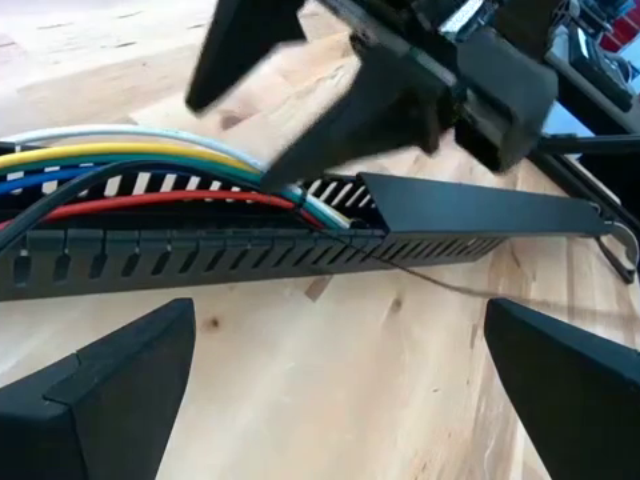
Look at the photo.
(1) Can you tell how far point 418,275 is from the camera?
A) 7.0 inches B) 3.7 inches C) 13.2 inches
Solution: C
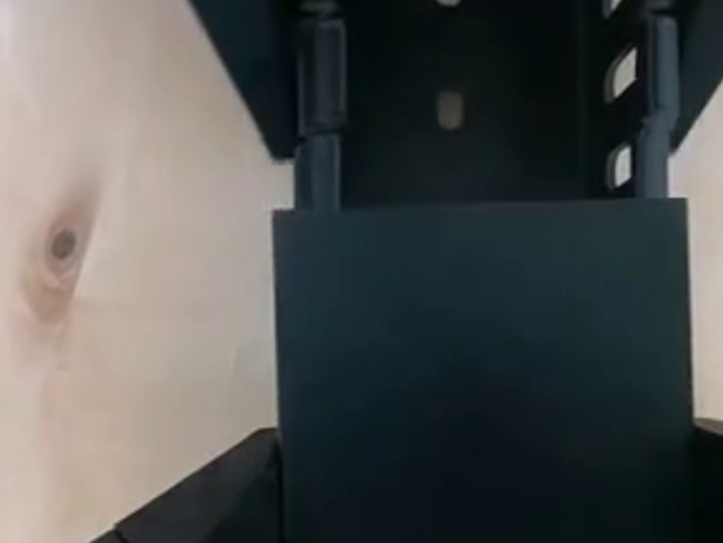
(2) Can you tell how far point 1,459 is from the camera?
A) 4.0 inches B) 8.3 inches C) 12.0 inches D) 5.8 inches
Solution: D
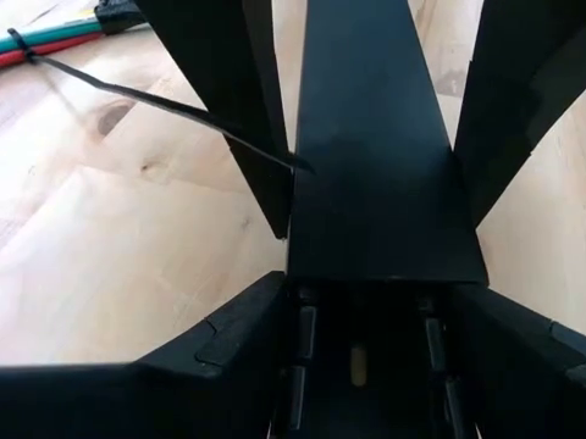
(3) Can you tell how far point 557,49 is from the camera?
A) 3.0 inches B) 2.0 inches
Solution: A
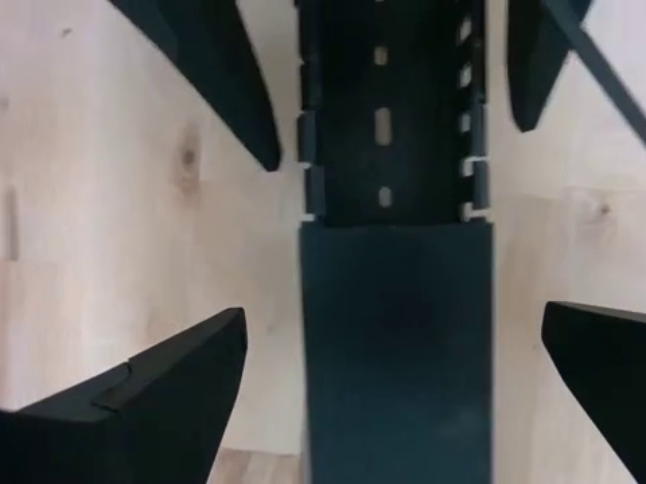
(4) Can you tell how far point 225,222 is from the camera?
A) 10.9 inches B) 17.9 inches C) 6.6 inches D) 29.5 inches
Solution: C
